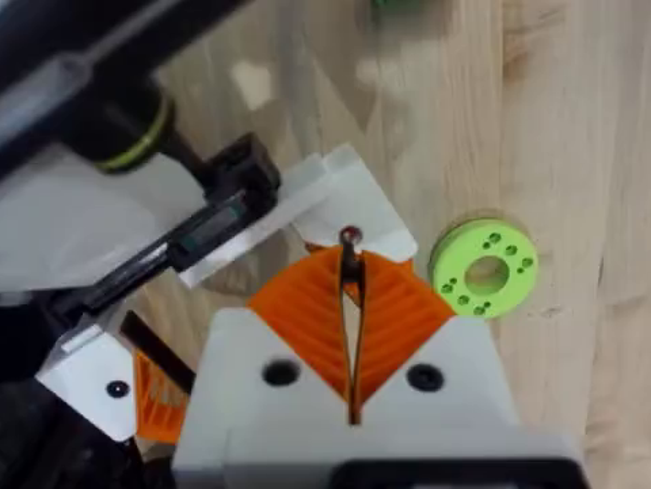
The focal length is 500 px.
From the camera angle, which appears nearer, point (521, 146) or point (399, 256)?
point (399, 256)

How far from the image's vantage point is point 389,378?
14.3 centimetres

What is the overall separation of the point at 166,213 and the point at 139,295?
0.270m

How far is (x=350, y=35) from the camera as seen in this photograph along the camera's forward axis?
34.5cm

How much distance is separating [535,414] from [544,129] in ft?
0.966

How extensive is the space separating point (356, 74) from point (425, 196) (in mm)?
110

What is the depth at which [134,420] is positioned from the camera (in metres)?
0.242

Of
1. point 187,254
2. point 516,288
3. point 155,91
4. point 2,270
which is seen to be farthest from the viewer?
point 516,288

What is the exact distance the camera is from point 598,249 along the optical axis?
0.426 metres

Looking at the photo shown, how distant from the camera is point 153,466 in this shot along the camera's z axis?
0.497 m

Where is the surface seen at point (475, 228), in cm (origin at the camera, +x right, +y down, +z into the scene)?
(11.9, -1.3, 39.2)

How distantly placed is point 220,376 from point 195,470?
27 mm

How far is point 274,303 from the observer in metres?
0.166

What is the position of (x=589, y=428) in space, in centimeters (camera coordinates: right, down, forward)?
(27.7, 19.3, 51.6)

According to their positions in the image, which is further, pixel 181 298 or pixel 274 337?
pixel 181 298

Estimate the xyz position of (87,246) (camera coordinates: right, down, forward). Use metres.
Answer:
(-0.073, 0.001, 0.155)

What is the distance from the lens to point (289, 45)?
1.135ft

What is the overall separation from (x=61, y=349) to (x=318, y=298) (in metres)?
0.131

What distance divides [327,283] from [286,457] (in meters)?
0.072

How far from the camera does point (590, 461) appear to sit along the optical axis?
0.536 metres

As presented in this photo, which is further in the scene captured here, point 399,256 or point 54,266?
point 399,256

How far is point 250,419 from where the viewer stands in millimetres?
126

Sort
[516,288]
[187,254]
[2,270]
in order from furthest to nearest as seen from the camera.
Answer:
[516,288]
[187,254]
[2,270]
